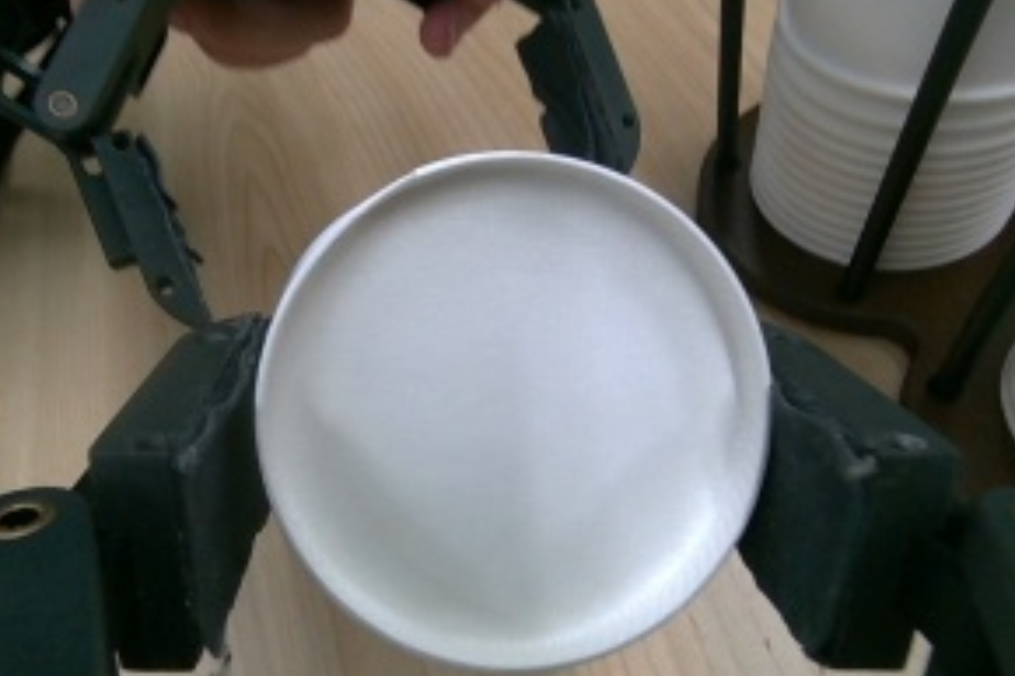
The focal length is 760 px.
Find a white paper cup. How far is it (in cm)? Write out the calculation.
Pixel: (512, 373)
Edge pixels: (512, 155), (512, 667)
Size in the image = 667 - 155 = 512 px
True size ≈ 5.3 cm
Distance from the camera = focal length × true size / size in the image = 760 × 5.3 / 512 = 7.9 cm
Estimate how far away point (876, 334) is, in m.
0.226
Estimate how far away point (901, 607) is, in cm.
7.1
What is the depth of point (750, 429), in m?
0.081
